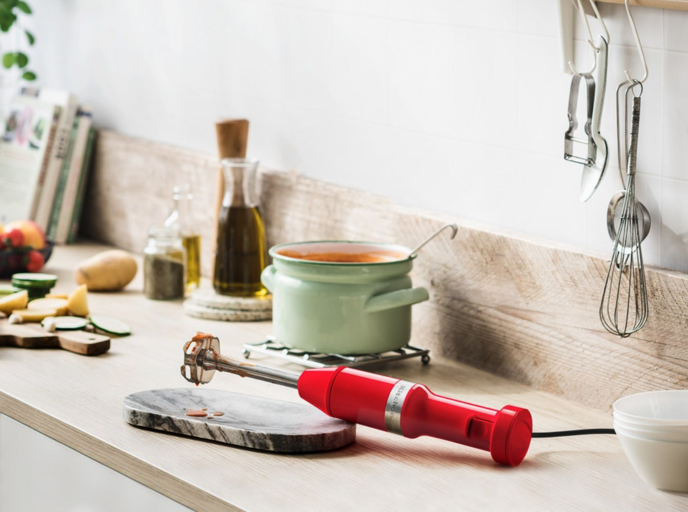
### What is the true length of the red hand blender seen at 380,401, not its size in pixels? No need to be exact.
approximately 0.4 m

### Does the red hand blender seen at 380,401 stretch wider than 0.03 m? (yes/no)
yes

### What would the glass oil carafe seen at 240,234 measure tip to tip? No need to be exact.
approximately 0.2 m

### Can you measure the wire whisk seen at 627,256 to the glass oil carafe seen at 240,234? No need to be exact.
approximately 0.7 m

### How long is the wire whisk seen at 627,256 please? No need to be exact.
approximately 0.3 m

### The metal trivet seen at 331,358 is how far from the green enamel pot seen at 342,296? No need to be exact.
approximately 0.1 m

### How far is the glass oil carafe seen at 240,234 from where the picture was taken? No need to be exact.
approximately 2.3 m

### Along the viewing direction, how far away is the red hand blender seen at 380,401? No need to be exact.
approximately 1.7 m

